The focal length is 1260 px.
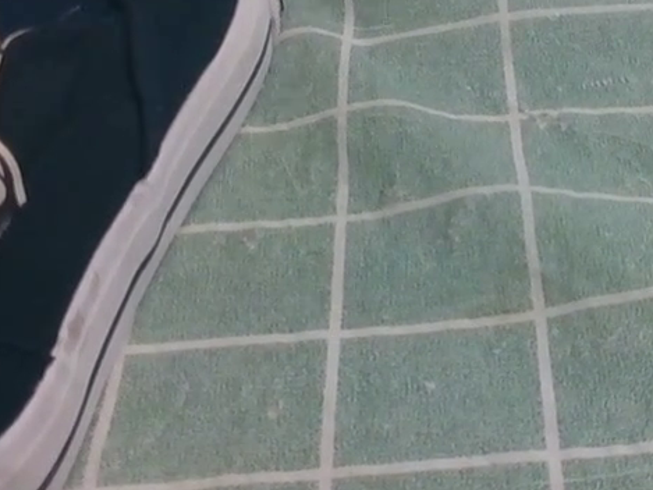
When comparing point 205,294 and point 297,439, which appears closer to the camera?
point 297,439

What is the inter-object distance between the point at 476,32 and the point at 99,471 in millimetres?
182

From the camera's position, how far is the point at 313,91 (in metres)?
0.376

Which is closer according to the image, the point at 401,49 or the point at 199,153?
the point at 199,153

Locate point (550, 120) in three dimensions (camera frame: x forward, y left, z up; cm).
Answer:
(35.4, -6.3, 3.6)

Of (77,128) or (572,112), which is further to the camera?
(572,112)

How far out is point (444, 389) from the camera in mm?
288

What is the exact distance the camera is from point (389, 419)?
0.929ft

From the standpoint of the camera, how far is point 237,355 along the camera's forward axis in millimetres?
304

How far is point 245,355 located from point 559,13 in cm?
16.2

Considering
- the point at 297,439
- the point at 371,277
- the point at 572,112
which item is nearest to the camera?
the point at 297,439

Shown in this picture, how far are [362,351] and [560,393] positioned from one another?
0.158 feet

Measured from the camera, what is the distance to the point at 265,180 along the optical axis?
13.78 inches

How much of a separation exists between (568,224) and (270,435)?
9.5 cm

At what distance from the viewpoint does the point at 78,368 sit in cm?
27.9

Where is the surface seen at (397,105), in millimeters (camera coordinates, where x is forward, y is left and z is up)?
(368, -20, 40)

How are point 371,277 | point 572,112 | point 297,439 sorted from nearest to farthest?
point 297,439 → point 371,277 → point 572,112

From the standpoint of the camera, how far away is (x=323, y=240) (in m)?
0.330

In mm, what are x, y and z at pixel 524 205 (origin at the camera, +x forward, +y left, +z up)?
(329, -51, 11)

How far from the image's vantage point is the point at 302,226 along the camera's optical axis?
335 millimetres

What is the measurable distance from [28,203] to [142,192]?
1.73 inches

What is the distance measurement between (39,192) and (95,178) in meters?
0.020

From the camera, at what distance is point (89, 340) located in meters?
0.286
